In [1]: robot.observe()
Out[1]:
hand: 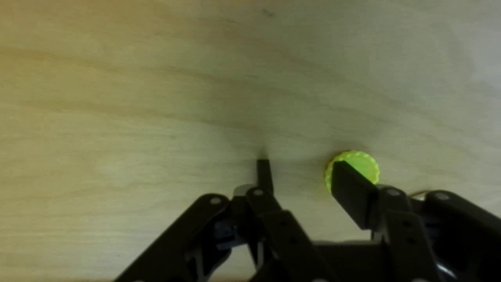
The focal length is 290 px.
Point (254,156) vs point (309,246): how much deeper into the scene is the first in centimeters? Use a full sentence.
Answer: Taking point (309,246) as the reference, point (254,156) is farther away by 7.6 centimeters.
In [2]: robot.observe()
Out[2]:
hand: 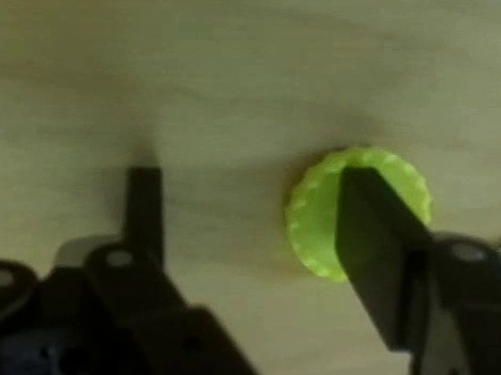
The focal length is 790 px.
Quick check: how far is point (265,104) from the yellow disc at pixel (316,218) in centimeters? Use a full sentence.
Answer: In the real scene, point (265,104) and the yellow disc at pixel (316,218) are separated by 2.8 centimeters, point to point.
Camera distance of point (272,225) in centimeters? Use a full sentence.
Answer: The range from the camera to point (272,225) is 17.6 centimeters.
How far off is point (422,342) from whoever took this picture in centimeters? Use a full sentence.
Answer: Relative to the camera, point (422,342) sits at a depth of 14.4 centimeters.
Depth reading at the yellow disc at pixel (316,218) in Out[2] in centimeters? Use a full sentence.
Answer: Looking through the camera, the yellow disc at pixel (316,218) in Out[2] is about 17.3 centimeters away.
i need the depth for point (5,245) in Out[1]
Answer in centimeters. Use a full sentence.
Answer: The depth of point (5,245) in Out[1] is 16.9 centimeters.
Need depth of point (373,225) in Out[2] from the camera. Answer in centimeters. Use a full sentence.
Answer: In camera coordinates, point (373,225) in Out[2] has a depth of 15.9 centimeters.
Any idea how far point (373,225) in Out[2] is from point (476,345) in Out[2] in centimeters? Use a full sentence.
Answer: The vector from point (373,225) in Out[2] to point (476,345) in Out[2] has a length of 5.6 centimeters.
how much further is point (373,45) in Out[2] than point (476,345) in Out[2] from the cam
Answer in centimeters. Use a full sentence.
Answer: Point (373,45) in Out[2] sits deeper in the scene than point (476,345) in Out[2], by 5.8 centimeters.
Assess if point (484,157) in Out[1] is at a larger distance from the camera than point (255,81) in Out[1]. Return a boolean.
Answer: true
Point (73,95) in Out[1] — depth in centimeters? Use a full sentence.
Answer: The range from the camera to point (73,95) in Out[1] is 14.0 centimeters.
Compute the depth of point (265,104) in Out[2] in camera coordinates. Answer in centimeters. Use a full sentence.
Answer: Seen from the camera, point (265,104) in Out[2] lies at a depth of 16.2 centimeters.
